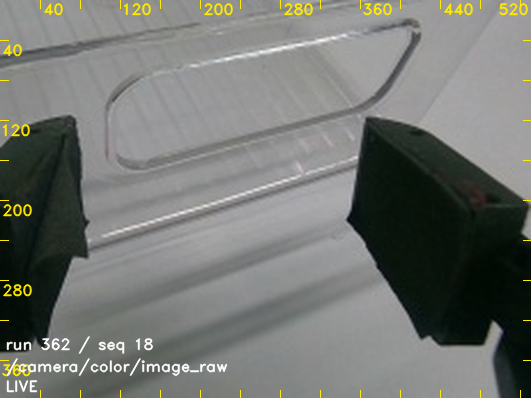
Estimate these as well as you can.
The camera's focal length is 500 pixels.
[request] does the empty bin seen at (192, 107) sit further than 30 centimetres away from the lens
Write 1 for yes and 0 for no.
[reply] 0
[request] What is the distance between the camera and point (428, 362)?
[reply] 16.0 centimetres
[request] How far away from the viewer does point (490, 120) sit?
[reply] 23.0 centimetres
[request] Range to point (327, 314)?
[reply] 15.9 centimetres
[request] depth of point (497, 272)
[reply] 8.3 centimetres
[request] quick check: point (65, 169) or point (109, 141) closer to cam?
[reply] Point (65, 169)
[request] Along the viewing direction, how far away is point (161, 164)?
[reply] 13.9 centimetres
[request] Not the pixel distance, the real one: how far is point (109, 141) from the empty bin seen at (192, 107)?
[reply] 8.5 centimetres
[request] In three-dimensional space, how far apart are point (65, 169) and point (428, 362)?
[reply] 12.4 centimetres
